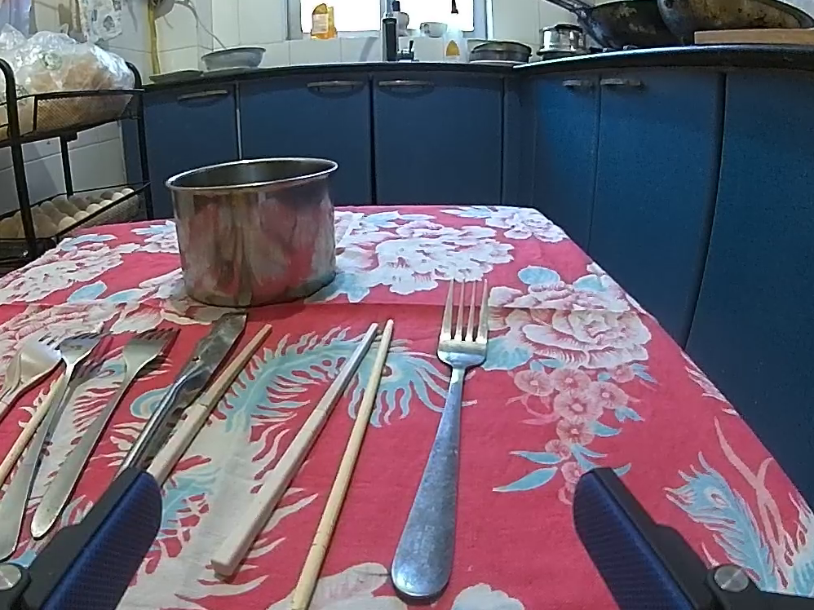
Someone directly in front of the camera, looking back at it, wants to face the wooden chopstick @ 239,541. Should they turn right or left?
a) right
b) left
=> a)
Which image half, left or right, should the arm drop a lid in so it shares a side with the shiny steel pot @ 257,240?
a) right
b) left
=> b)
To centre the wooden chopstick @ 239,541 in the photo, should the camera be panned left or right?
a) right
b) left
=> b)
